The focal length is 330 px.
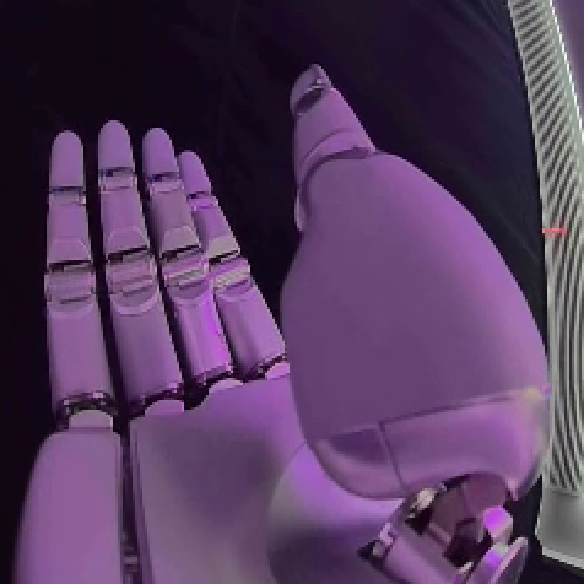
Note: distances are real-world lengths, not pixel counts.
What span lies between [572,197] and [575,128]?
261 millimetres

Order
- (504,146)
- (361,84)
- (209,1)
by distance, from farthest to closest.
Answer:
(504,146) > (361,84) > (209,1)

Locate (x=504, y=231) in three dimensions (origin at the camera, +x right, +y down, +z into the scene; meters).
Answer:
(0.773, -0.137, 1.054)

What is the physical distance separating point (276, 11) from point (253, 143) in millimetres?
271

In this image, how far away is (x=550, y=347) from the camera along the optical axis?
1163mm

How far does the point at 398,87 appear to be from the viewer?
797 mm

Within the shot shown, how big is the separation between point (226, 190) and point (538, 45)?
1694mm

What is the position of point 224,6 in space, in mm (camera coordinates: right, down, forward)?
(-144, -460, 554)

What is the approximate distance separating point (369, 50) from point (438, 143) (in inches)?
12.14

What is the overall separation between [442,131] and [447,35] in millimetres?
341

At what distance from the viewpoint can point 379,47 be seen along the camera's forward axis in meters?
0.764

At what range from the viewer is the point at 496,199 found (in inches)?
40.67

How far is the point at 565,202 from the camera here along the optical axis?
1165 millimetres

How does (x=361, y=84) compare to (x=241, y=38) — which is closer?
(x=241, y=38)

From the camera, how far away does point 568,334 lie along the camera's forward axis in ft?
3.811

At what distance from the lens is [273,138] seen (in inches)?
24.37

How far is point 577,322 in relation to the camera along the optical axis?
1.127 metres

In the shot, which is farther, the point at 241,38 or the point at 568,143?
the point at 568,143

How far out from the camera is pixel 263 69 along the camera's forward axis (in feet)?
1.980

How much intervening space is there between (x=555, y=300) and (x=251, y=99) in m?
1.412

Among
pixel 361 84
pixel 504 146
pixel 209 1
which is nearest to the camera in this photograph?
pixel 209 1

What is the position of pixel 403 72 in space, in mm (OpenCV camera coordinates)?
(323, -485, 808)

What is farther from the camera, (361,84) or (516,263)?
(516,263)
